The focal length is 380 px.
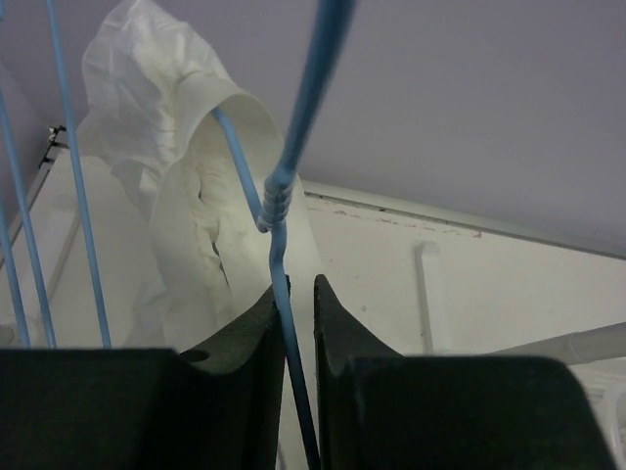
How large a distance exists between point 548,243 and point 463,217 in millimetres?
157

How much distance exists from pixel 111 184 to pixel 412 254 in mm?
454

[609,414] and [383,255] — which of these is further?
[383,255]

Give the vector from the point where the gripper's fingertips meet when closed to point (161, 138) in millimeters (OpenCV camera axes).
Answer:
(-64, -70, 26)

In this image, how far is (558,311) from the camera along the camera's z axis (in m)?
0.59

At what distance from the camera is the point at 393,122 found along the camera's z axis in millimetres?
479

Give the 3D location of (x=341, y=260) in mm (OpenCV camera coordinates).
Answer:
(33, 33, 559)

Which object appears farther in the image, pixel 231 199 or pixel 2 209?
pixel 2 209

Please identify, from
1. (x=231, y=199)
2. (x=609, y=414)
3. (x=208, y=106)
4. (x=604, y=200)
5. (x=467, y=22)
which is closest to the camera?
(x=208, y=106)

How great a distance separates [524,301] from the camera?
0.59 m

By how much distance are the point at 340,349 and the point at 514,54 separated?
406mm

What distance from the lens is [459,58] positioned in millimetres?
384

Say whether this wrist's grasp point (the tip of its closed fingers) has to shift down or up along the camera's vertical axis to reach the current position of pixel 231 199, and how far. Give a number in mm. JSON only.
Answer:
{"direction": "up", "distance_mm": 44}

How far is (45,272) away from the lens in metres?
0.47

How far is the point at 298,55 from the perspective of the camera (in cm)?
40.8

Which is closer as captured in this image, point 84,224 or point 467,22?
point 467,22

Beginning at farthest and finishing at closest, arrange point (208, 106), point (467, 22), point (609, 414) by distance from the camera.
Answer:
point (609, 414)
point (467, 22)
point (208, 106)

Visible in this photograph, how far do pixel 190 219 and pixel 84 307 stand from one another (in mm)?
383

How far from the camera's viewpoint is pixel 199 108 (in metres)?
0.16

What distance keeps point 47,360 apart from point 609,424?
0.56 meters

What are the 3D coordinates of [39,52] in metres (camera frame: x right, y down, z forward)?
(-0.338, -0.224, 0.456)

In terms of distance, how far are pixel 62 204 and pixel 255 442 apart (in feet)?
1.81

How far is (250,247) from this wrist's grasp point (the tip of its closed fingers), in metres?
0.06

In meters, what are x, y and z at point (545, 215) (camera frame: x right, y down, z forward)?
(0.371, -0.036, 0.621)

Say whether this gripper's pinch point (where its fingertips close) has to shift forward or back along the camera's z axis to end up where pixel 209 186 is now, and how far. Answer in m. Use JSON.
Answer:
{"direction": "forward", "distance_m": 0.042}

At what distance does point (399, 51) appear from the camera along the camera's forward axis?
0.39 meters

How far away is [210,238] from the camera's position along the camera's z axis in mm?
187
